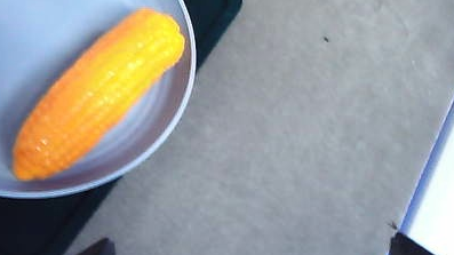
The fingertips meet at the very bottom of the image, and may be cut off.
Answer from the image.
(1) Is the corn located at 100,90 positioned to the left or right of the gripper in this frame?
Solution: left
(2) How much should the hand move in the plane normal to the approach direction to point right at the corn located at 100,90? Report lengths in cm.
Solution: left: 9.5, down: 2.1
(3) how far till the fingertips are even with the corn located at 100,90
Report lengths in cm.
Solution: 20.0
